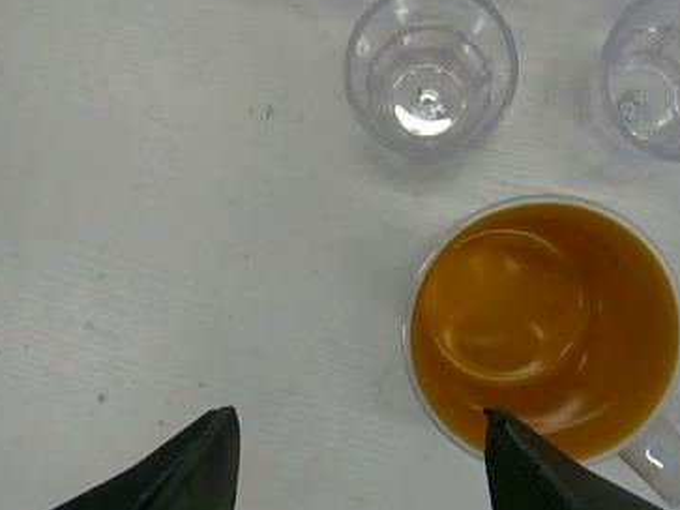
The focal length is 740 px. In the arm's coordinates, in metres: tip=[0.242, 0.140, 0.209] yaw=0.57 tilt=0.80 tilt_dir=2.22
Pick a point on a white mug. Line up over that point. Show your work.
White mug: pixel (546, 329)
Going straight down, the gripper lands at: (396, 316)
Offset right in the image ≈ 0.068 m
Offset up in the image ≈ -0.005 m
Image right, in the arm's axes = (cos(yaw), sin(yaw)) = (cos(0.57), sin(0.57)) = (0.842, 0.540)
Image up, in the arm's axes = (-sin(yaw), cos(yaw)) = (-0.540, 0.842)
Move = offset right · image right + offset up · image up = 0.068 · (0.842, 0.540) + (-0.005) · (-0.540, 0.842) = (0.060, 0.033) m
Target = tip + move = (0.242, 0.140) + (0.060, 0.033) = (0.302, 0.173) m
Length of the move = √(0.060² + 0.033²) = 0.068 m
Lined up already (within 0.02 m)? 0.068 ≥ 0.02, so no
